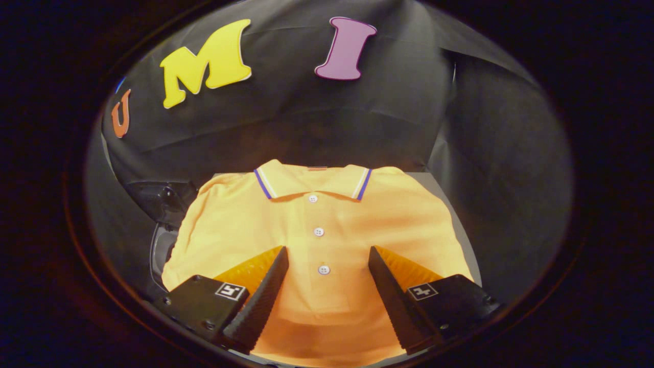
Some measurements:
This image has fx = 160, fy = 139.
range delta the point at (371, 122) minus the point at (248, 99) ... 4.8 inches
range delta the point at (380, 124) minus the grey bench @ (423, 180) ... 11.4 inches
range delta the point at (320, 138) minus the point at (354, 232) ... 17.0 inches
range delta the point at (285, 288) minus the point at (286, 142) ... -17.9 inches
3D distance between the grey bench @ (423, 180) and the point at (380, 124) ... 14.5 inches
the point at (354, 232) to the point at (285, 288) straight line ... 3.2 inches
